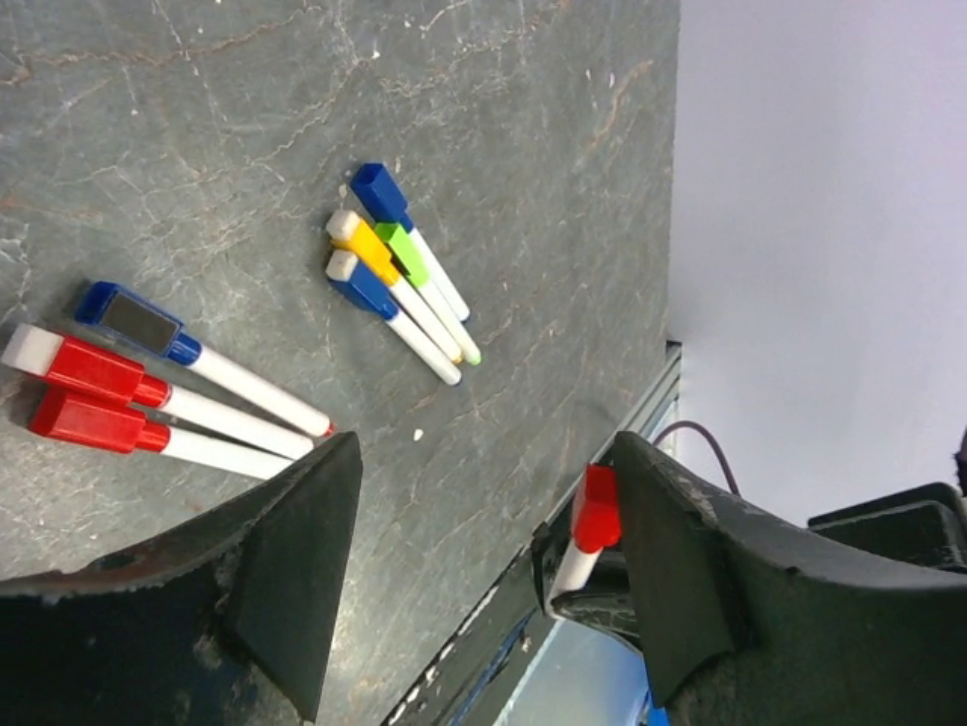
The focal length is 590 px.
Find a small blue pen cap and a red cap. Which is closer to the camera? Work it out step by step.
Small blue pen cap: pixel (373, 185), depth ≈ 23.8 cm
Red cap: pixel (71, 416), depth ≈ 15.4 cm
Depths: 15.4 < 23.8
Closer to the camera: red cap
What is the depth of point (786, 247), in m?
0.655
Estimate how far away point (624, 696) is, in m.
0.765
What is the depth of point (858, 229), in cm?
61.1
